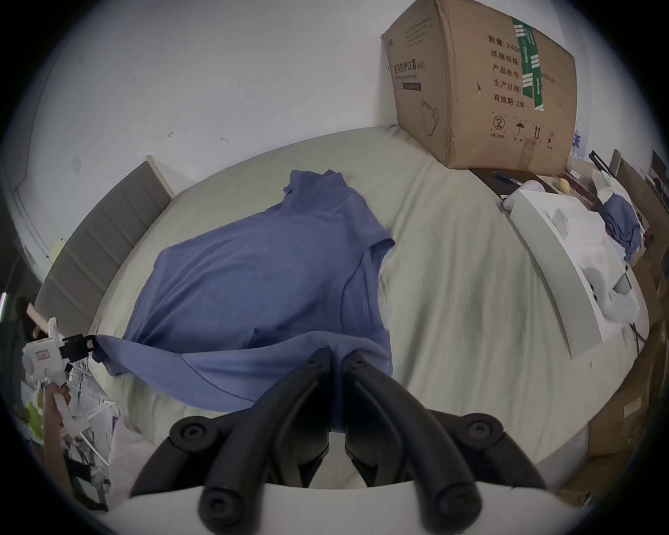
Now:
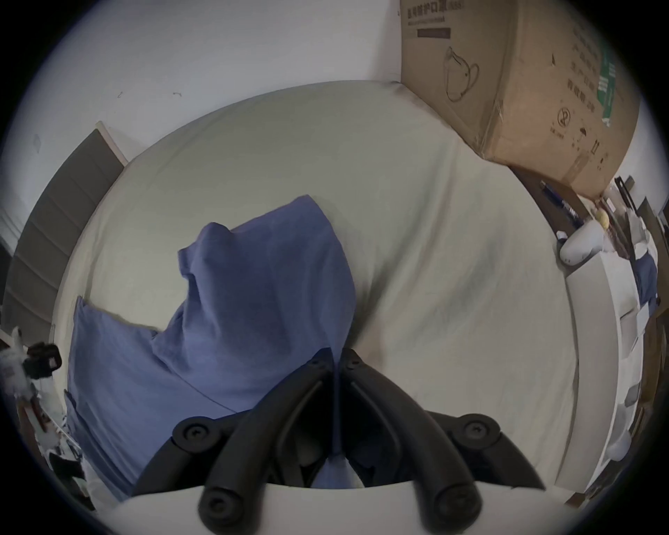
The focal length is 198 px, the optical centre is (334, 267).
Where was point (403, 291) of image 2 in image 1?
[398, 224]
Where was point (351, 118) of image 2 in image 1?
[365, 158]
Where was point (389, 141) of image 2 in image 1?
[388, 169]
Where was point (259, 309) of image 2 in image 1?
[334, 236]
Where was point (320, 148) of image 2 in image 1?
[350, 176]
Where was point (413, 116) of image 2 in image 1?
[404, 151]
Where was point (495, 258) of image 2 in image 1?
[447, 211]
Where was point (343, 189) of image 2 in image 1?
[366, 193]
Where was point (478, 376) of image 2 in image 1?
[443, 252]
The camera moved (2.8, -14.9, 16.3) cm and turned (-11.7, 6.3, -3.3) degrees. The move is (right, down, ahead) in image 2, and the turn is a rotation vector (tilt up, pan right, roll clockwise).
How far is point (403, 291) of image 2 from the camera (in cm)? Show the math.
Match in image 1: (398, 224)
Lens distortion: small
Without the rotation = (398, 224) rotated by (11.7, -6.3, 3.3) degrees = (382, 185)
Disparity in y = 185 - 291 = -106 px
Pixels from centre = 185 - 267 = -82 px
Depth = (focal length * move down - pixels from centre * move ahead) / disparity = (198 * (-14.9) - (-82) * 16.3) / (-106) = (-2950.2 - (-1336.6)) / (-106) = -1613.6 / (-106) = 15.2 cm
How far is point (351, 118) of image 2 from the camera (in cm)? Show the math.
Match in image 1: (365, 158)
Lens distortion: too large to triangulate
Estimated depth ~ 30.3 cm
